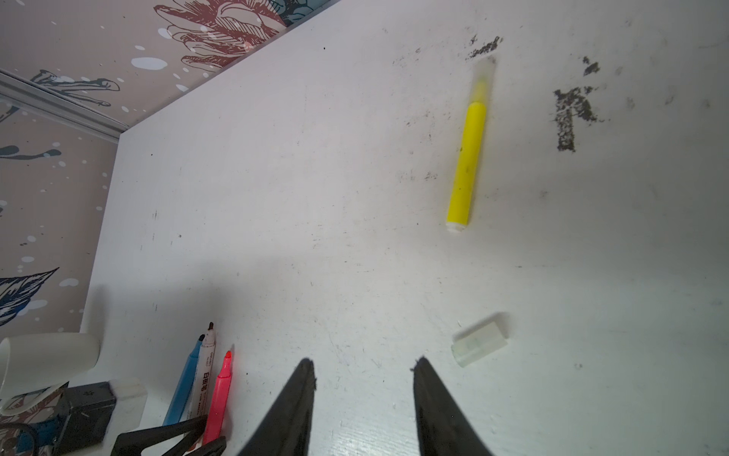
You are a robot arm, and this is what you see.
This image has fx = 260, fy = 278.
To touch the yellow pen at pixel x=467, y=157, the robot must shift its gripper 8.2 cm right, 4.2 cm up and 14.2 cm forward.
The along-axis distance from the fingertips to the loose translucent cap at pixel x=478, y=341 works out to 6.5 cm.
Relative to my fingers, the loose translucent cap at pixel x=478, y=341 is on my right.
